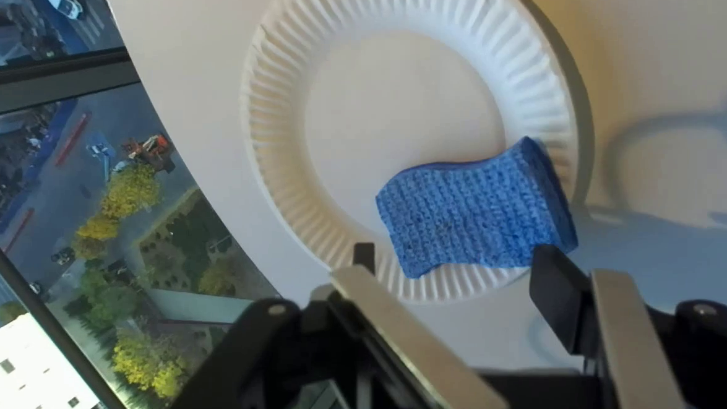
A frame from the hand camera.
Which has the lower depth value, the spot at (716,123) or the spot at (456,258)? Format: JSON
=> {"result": "spot at (716,123)"}
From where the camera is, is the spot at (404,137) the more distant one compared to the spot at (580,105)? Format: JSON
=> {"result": true}
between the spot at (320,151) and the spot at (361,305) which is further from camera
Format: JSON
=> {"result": "spot at (320,151)"}
